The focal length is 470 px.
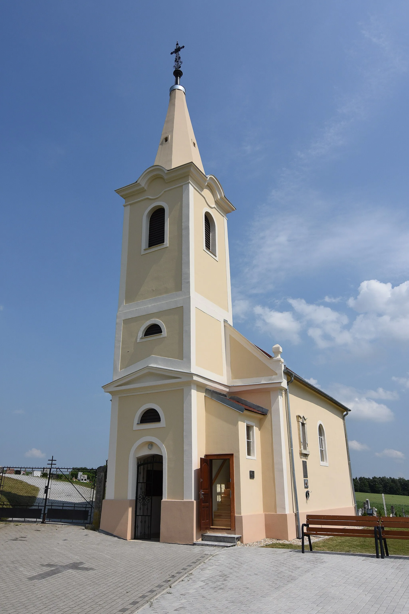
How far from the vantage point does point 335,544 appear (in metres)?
13.7

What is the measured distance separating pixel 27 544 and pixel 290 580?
7913 mm

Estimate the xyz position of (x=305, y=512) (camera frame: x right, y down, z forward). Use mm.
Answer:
(3686, 7530, 17016)

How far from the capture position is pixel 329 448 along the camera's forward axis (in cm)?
2255

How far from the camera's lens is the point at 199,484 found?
48.0 feet

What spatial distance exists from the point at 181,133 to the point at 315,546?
17.9 metres

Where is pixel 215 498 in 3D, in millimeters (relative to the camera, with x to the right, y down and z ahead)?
(386, 6649, 16188)

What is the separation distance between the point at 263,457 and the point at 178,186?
441 inches

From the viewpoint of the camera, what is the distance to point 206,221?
2062 centimetres

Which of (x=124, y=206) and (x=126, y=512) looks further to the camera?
(x=124, y=206)

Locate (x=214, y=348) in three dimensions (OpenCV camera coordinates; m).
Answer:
(0.38, 1.60, 18.17)

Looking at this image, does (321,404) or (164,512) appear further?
(321,404)

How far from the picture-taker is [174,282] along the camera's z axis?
1805 cm

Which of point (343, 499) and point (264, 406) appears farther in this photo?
point (343, 499)

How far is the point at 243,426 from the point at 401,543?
228 inches

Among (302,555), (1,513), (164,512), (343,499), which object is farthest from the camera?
(343,499)

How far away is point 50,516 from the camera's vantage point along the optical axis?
17.9m

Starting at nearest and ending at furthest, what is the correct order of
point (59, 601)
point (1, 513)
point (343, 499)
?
1. point (59, 601)
2. point (1, 513)
3. point (343, 499)

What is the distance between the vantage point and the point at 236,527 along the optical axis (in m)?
14.1

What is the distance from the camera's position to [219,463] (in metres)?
16.6

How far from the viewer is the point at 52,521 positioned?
725 inches

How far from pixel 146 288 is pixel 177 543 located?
9.30 metres

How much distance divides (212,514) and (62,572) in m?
6.14
